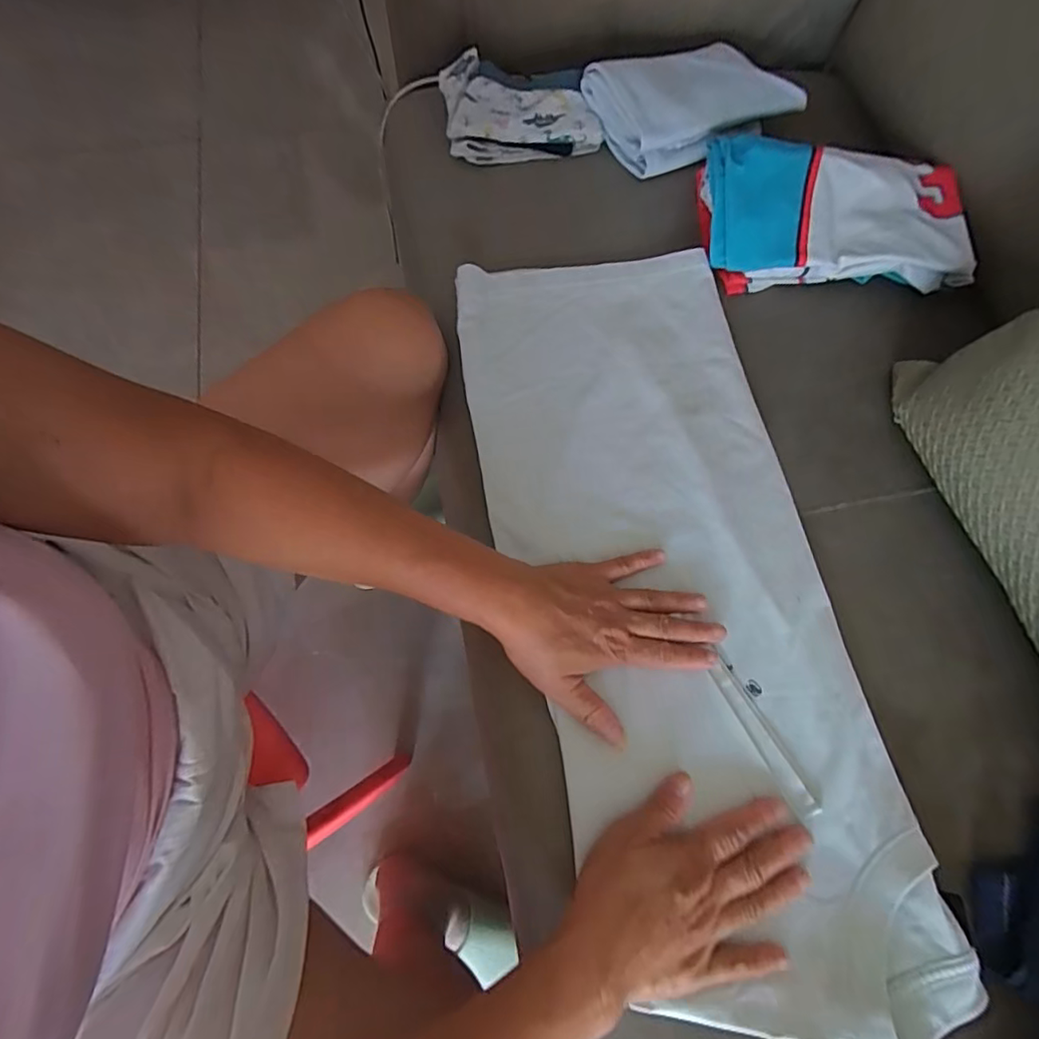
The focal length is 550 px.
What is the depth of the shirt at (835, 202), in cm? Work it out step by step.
Endpoints: (699, 215), (965, 215)
Real span: about 25.5 cm
Span in pixels = 965 - 699 = 266 px
Depth = focal length * real span / span in pixels = 550 * 25.5 / 266 = 52.7 cm
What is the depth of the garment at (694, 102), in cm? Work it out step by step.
Endpoints: (610, 151), (801, 88)
Real span: about 21.1 cm
Span in pixels = sqrt((801 - 610)^2 + (151 - 88)^2) = 201 px
Depth = focal length * real span / span in pixels = 550 * 21.1 / 201 = 57.7 cm
